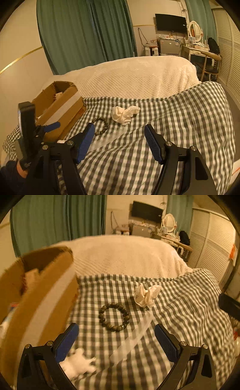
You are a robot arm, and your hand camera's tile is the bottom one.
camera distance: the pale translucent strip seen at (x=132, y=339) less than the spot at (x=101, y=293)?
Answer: yes
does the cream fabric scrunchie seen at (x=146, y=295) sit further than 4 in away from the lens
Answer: yes
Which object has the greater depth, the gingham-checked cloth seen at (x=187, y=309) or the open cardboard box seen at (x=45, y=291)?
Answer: gingham-checked cloth
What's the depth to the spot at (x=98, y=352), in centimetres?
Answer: 15.8
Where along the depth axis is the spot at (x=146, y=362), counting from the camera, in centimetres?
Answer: 12.4
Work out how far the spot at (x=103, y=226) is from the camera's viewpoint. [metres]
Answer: 1.556
